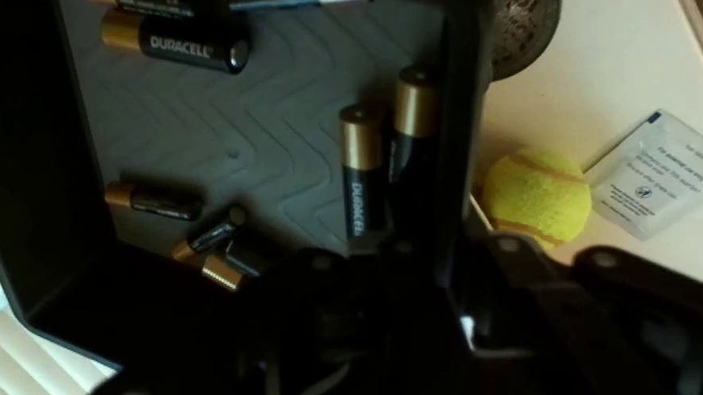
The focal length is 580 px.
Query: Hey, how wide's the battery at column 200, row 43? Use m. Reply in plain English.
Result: 0.012 metres, roughly.
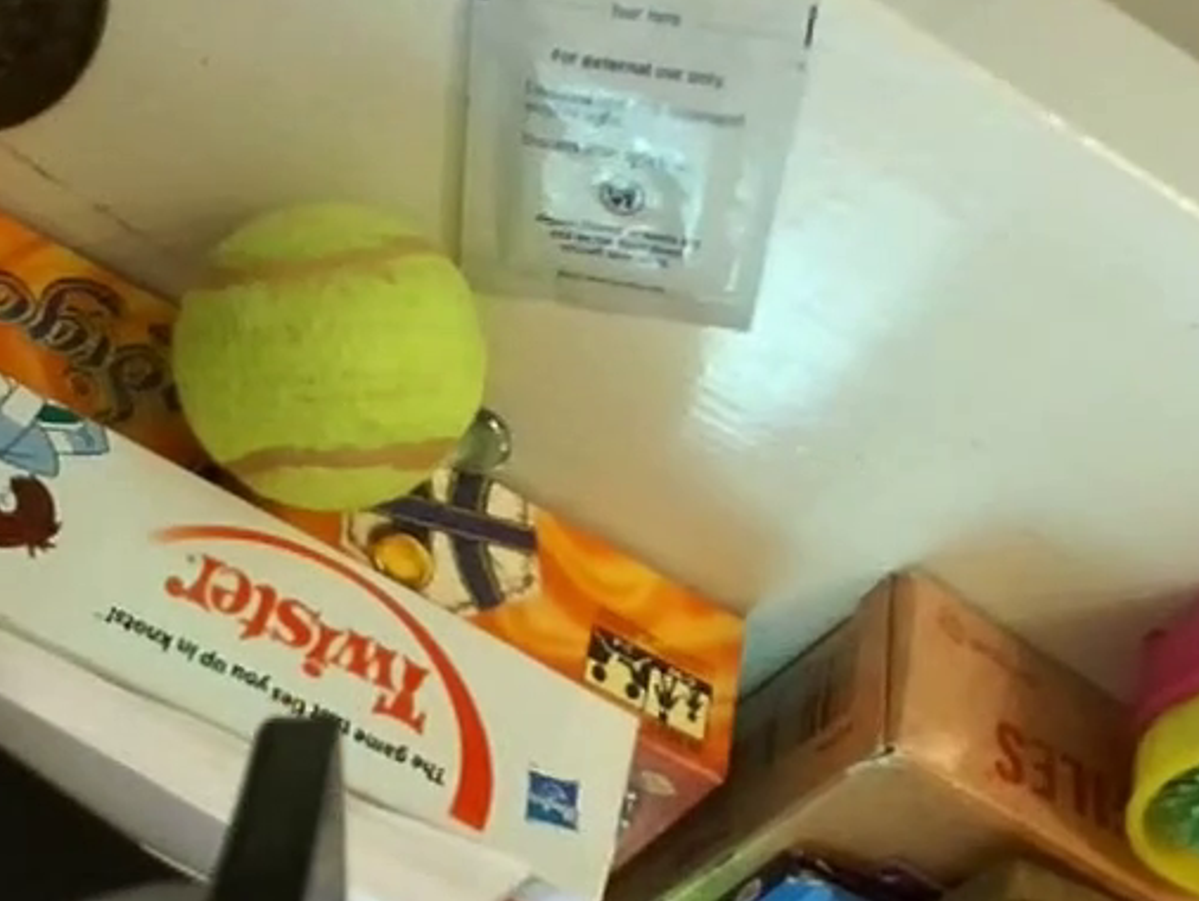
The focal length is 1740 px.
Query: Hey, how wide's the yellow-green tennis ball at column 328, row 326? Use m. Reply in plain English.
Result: 0.061 metres, roughly.
